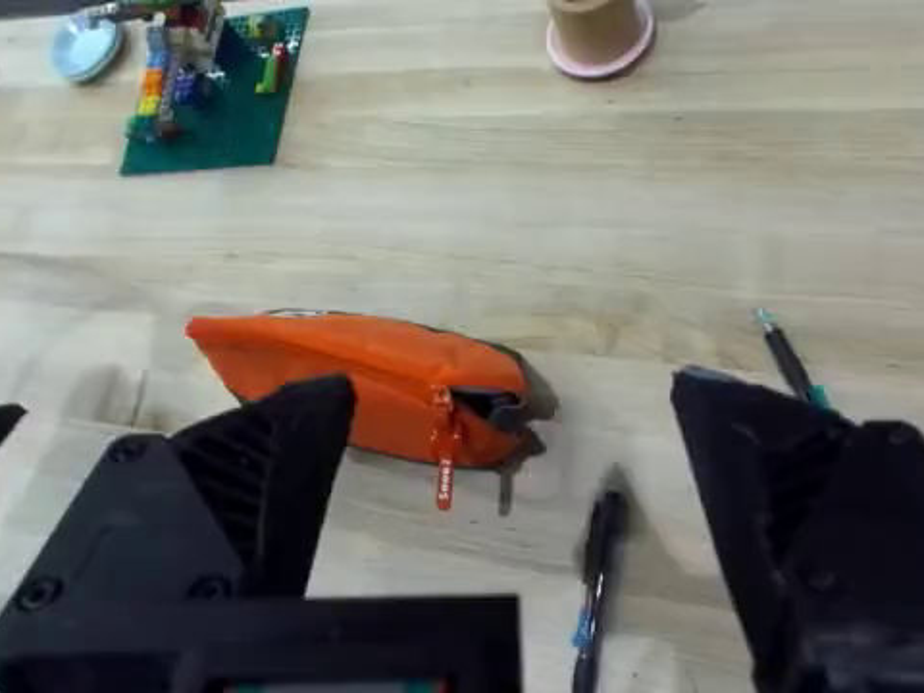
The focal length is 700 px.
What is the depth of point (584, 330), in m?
0.461
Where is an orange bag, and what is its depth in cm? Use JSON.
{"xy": [437, 382], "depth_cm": 37.9}
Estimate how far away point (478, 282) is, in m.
0.495
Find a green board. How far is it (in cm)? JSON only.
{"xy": [228, 135], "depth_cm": 60.8}
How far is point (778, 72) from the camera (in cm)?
48.0
